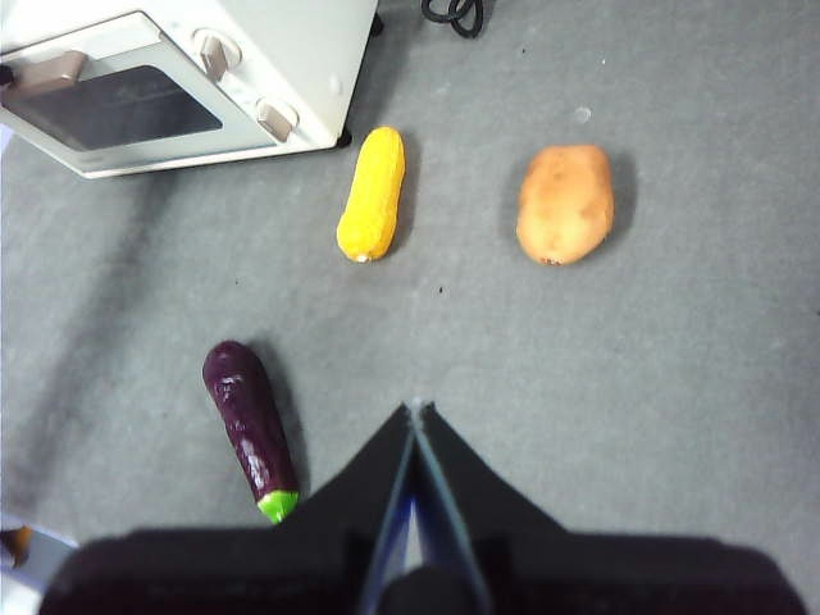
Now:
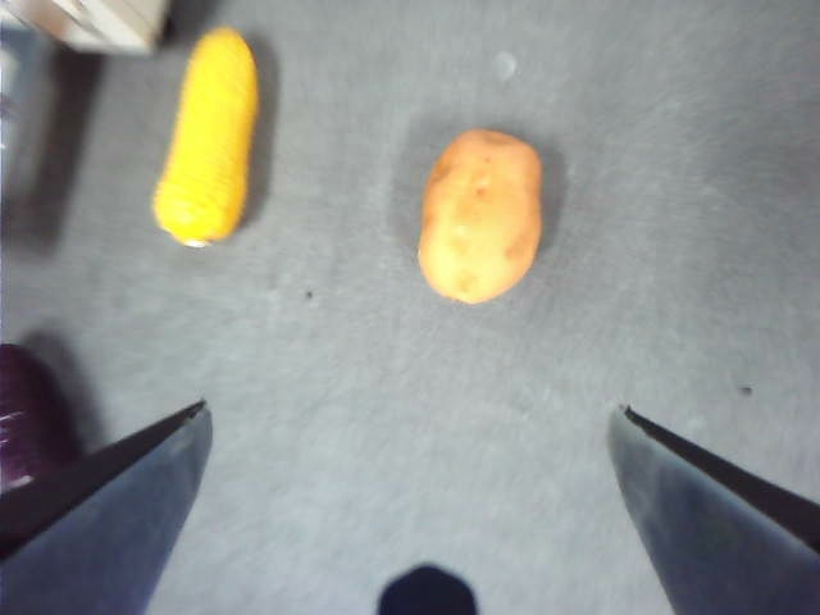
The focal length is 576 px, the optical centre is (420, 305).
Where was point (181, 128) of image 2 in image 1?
[355, 185]
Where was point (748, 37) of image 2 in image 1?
[775, 58]
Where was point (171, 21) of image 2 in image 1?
[349, 133]
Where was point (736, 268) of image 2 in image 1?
[794, 218]
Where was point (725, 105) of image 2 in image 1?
[764, 105]
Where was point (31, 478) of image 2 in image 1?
[243, 423]
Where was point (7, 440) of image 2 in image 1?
[228, 395]
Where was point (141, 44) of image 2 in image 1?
[331, 141]
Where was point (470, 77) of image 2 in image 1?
[556, 127]
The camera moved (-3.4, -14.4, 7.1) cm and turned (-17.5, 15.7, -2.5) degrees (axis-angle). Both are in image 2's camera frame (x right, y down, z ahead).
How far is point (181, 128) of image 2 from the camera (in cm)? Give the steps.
In image 1: (355, 185)
Lens distortion: small
Without the rotation = (355, 185) rotated by (17.5, -15.7, 2.5) degrees = (175, -45)
Parallax in y = -45 - 128 = -173 px
Pixels from centre = -45 - 305 = -350 px
Depth = (focal length * move down - pixels from centre * move ahead) / parallax = (576 * (-14.4) - (-350) * 7.1) / (-173) = (-8294.4 - (-2485)) / (-173) = -5809.4 / (-173) = 33.6 cm
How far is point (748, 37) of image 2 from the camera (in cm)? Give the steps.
In image 1: (775, 58)
Lens distortion: small
Without the rotation = (775, 58) rotated by (17.5, -15.7, 2.5) degrees = (641, -121)
Parallax in y = -121 - 37 = -158 px
Pixels from centre = -121 - 305 = -426 px
Depth = (focal length * move down - pixels from centre * move ahead) / parallax = (576 * (-14.4) - (-426) * 7.1) / (-158) = (-8294.4 - (-3024.6)) / (-158) = -5269.8 / (-158) = 33.4 cm
